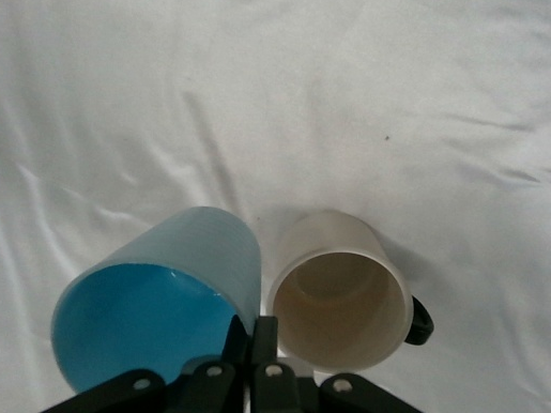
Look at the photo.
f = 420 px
**Who's farther from the camera here, the spot at pixel (299, 119) or the spot at pixel (454, 402)? Format: JSON**
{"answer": "spot at pixel (454, 402)"}

**Locate the cloth and estimate the distance from the camera (millimetres). Format: JSON**
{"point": [277, 73], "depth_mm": 306}

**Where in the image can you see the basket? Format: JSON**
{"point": null}

**Which is closer to where the photo was taken from, the spot at pixel (210, 98) or the spot at pixel (247, 284)? Format: JSON**
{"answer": "spot at pixel (247, 284)"}

**Locate a blue cup and estimate the distance from the camera (millimetres). Format: JSON**
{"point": [154, 303], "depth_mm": 212}

